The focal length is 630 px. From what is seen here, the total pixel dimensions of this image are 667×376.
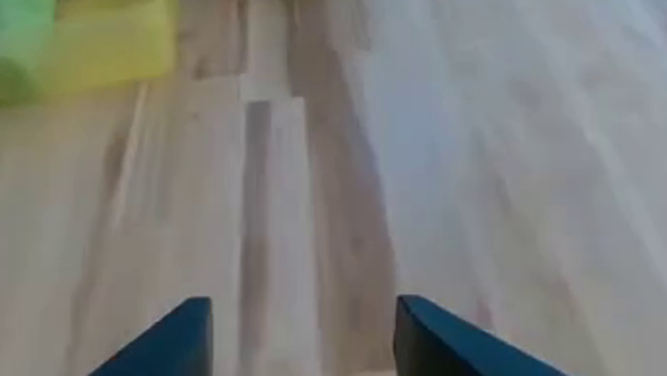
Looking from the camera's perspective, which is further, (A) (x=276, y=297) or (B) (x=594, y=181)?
(B) (x=594, y=181)

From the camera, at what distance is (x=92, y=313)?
0.342 metres

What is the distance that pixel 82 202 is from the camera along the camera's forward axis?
1.333 ft

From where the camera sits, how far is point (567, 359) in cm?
31.4

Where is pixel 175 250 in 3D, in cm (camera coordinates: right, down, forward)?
(-9.6, 3.8, 37.3)

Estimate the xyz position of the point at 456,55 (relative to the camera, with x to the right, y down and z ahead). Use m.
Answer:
(0.090, -0.100, 0.497)

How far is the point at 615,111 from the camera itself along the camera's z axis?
43.9cm

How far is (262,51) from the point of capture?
0.522 metres

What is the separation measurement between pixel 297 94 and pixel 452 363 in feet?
1.334

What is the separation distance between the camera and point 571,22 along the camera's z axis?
51.8 centimetres

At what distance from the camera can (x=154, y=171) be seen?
42.4cm

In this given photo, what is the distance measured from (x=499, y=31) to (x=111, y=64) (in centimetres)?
30.6

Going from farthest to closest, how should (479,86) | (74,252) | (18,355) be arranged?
(479,86), (74,252), (18,355)

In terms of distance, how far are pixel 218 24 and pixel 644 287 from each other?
1.287 feet

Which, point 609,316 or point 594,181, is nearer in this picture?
point 609,316

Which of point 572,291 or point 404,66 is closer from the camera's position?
point 572,291

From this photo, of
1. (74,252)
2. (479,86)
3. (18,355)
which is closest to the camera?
(18,355)

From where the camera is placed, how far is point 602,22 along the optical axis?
0.515 m

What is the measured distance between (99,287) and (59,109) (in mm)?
197

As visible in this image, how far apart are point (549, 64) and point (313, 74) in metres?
0.170

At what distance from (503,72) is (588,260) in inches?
6.83

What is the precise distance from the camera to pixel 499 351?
0.281ft

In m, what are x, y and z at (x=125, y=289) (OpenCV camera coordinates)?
(-0.121, 0.059, 0.353)
